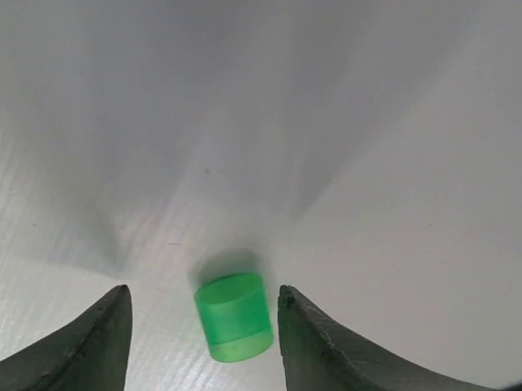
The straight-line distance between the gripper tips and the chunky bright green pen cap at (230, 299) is 0.014 m.
